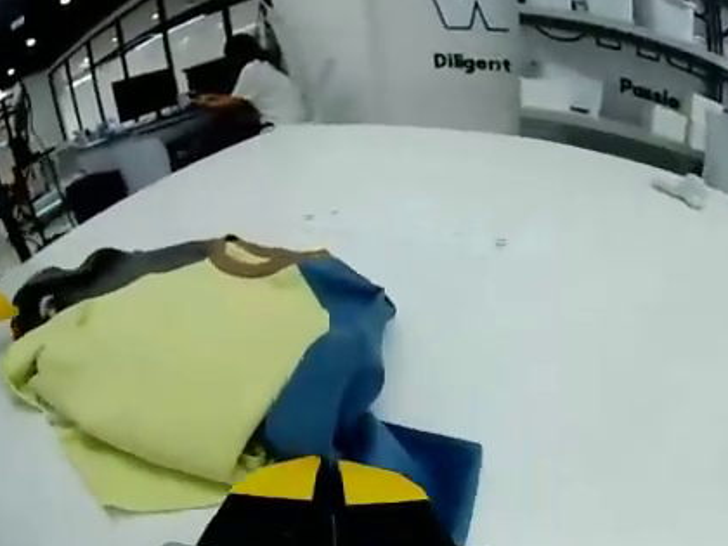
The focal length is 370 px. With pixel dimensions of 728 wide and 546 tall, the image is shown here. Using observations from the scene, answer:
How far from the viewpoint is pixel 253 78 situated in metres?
1.839

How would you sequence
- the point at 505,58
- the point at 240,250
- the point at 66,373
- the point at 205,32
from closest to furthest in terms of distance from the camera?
the point at 66,373 → the point at 240,250 → the point at 505,58 → the point at 205,32

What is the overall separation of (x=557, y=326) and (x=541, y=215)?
21.8 centimetres

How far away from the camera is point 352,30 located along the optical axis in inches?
80.47

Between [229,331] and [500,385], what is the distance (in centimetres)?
20.0

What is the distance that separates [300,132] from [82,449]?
943 millimetres

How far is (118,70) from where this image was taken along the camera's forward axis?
3.635 m

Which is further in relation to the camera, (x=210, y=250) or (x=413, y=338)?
(x=210, y=250)

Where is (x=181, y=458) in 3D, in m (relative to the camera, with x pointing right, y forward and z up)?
(-0.095, 0.159, -0.099)

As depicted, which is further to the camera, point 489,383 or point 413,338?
point 413,338

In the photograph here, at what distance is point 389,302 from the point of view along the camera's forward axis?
269mm

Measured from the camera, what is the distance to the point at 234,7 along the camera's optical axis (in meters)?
2.801

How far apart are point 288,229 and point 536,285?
280mm

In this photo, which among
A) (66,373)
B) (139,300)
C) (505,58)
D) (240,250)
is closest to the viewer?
(66,373)

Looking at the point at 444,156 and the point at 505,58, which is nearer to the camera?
the point at 444,156

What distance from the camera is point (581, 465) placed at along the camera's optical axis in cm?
16.2

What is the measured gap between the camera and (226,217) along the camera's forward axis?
47.7 centimetres

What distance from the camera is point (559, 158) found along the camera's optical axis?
66.1 centimetres

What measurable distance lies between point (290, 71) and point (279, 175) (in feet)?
6.714

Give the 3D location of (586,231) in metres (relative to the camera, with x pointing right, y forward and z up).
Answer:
(0.276, 0.391, 0.054)

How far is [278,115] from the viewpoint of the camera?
197.5 centimetres

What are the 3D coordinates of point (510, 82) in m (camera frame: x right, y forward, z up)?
(0.993, 2.051, 1.256)

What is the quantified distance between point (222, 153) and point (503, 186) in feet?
2.270
